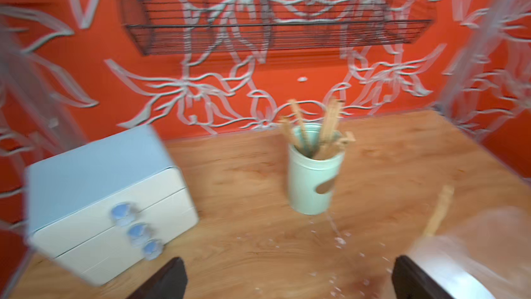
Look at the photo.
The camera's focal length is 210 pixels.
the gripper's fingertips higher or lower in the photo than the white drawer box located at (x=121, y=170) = Lower
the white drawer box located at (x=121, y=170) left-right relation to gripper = Left
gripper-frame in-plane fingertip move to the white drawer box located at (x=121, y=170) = 0.24 metres to the left / 0.08 metres down
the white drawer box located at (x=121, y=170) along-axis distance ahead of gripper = 0.20 metres
